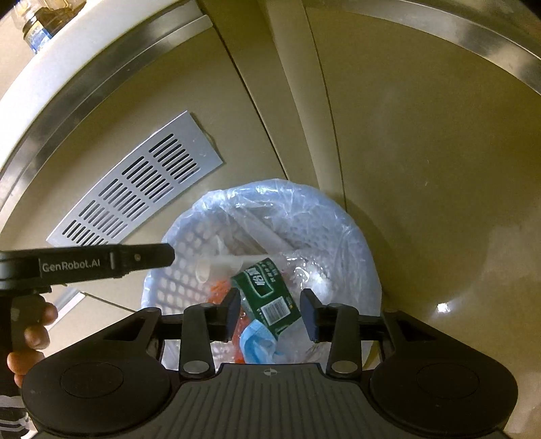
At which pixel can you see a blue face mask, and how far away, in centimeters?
[259,346], 23.3 centimeters

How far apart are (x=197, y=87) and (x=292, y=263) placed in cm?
22.6

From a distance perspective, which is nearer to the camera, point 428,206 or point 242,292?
point 428,206

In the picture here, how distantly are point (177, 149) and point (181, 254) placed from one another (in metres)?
0.123

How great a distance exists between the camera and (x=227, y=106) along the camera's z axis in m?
0.226

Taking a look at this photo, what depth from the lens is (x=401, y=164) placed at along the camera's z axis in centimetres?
15.1

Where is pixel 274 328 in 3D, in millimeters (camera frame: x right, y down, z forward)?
(8, 100, 258)

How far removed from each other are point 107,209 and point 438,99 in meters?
0.305

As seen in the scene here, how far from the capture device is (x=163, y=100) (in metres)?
0.192

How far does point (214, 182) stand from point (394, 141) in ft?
0.687

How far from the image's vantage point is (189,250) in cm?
29.8

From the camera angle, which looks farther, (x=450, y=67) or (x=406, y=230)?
(x=406, y=230)

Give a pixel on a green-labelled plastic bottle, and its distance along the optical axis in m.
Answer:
(269,294), 0.277 m

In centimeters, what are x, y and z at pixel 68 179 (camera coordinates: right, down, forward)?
(-19.9, -5.5, 19.3)

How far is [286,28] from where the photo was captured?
15.6 cm

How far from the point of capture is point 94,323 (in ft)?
1.240

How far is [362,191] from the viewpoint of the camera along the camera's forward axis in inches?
9.66

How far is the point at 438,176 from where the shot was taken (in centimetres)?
11.9

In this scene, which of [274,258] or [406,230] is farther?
[274,258]
